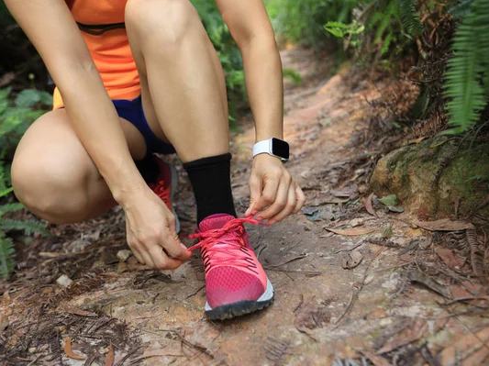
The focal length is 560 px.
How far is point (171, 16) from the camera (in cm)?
92.2
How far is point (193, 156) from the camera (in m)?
0.940
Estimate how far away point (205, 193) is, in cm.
95.4
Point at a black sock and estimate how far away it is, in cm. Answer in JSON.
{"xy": [211, 185], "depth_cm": 94.9}
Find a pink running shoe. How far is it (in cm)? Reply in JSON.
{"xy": [231, 269], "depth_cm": 87.4}
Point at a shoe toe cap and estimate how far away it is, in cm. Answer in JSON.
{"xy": [231, 286], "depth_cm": 84.7}
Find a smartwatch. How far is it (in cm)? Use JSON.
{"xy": [272, 149], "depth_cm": 91.6}
